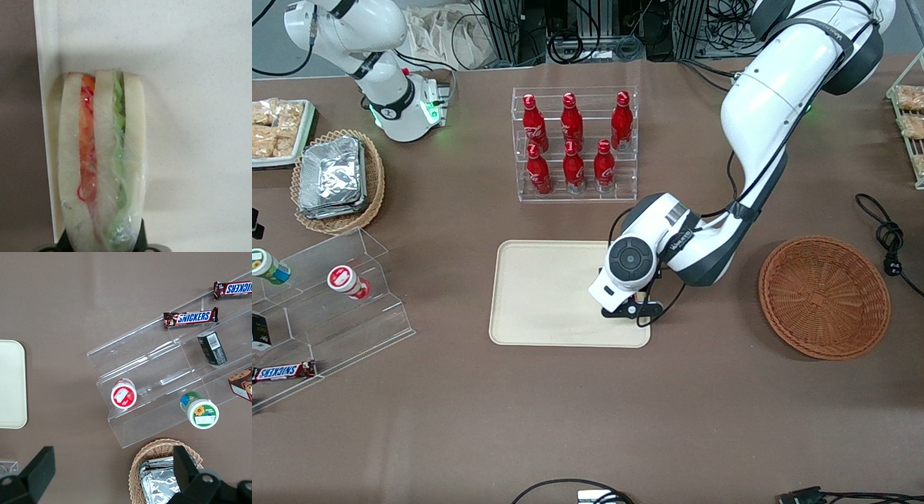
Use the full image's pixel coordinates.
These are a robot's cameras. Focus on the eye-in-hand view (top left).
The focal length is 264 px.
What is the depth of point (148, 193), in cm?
20.9
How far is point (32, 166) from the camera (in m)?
0.208
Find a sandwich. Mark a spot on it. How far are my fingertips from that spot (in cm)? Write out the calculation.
Where the fingertips would meet: pixel (107, 231), depth: about 16.3 cm
Sandwich: pixel (101, 164), depth: about 13.2 cm
Forward = object depth - fingertip depth = 13.2 - 16.3 = -3.1 cm
Right of the fingertips: about -0.1 cm
Down from the fingertips: about -4.3 cm
Total distance = sqrt(forward^2 + right^2 + down^2) = sqrt((-3.1)^2 + (-0.1)^2 + (-4.3)^2) = 5.3 cm
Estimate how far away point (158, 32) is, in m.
0.163
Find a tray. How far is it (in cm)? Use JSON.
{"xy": [233, 116], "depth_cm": 18.3}
